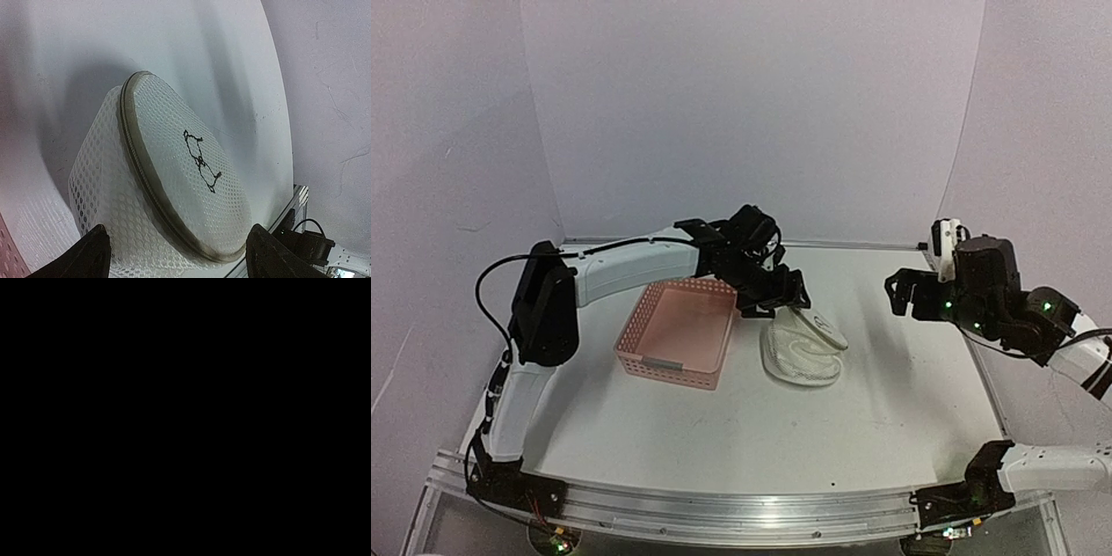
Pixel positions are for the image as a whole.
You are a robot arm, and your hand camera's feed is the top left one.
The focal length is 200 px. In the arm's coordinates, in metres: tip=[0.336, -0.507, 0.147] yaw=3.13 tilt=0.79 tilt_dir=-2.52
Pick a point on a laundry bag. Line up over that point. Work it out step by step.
Laundry bag: at (174, 156)
Where the gripper would land: (178, 237)
Offset right in the picture ≈ 0.010 m, ignoring height (the point only appears left of the landing spot because of the viewpoint)
Offset up in the picture ≈ 0.040 m
Picture right, in the arm's axes = (cos(yaw), sin(yaw)) = (cos(3.13), sin(3.13)) = (-1.000, 0.012)
Picture up, in the arm's axes = (-sin(yaw), cos(yaw)) = (-0.012, -1.000)
Move = offset right × picture right + offset up × picture up = 0.010 × (-1.000, 0.012) + 0.040 × (-0.012, -1.000) = (-0.010, -0.040) m
Goal = tip + move = (0.336, -0.507) + (-0.010, -0.040) = (0.326, -0.547) m
Distance to move = √((-0.010)² + (-0.040)²) = 0.041 m
Lined up to begin with (within 0.02 m)? 0.041 ≥ 0.02, so no
